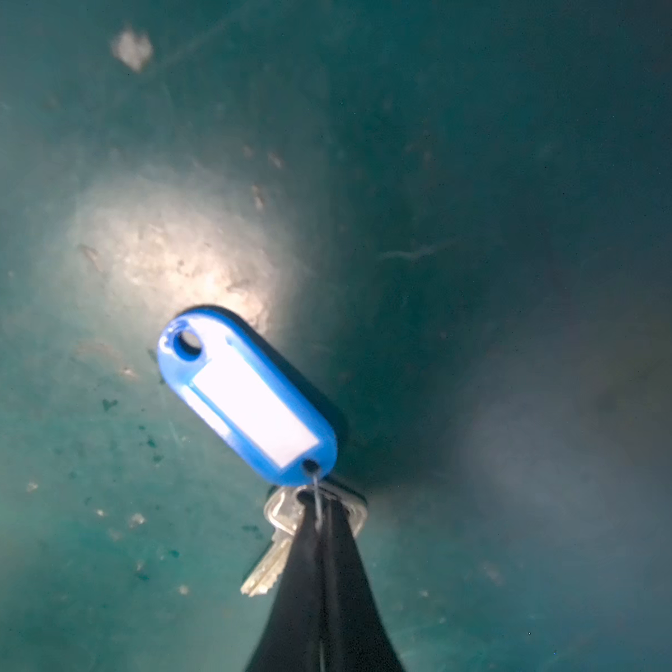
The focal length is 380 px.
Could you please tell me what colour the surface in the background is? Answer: The surface is a dark green-teal colour.
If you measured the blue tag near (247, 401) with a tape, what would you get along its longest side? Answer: 4.9 centimetres
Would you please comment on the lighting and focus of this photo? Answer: Uneven lighting with bright glare, and slightly blurry.
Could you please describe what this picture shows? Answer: A black gripper is at a metal ring that joins a blue plastic tag with a white label to what looks like one or more metal keys, over a worn, marked surface.
